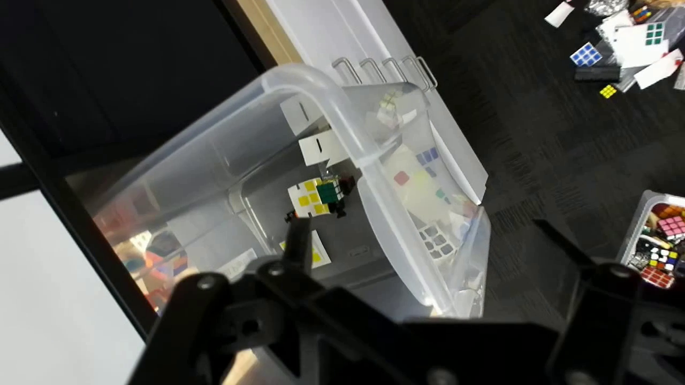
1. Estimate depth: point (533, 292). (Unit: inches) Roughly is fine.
Point (533, 292) is at a depth of 59 in.
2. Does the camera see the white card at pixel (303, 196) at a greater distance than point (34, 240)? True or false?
true
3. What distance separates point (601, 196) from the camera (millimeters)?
Point (601, 196) is at a depth of 1312 mm.
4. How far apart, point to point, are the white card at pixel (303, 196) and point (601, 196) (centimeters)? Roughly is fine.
The white card at pixel (303, 196) and point (601, 196) are 118 cm apart.
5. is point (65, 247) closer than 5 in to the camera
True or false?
false
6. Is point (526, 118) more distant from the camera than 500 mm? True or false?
true
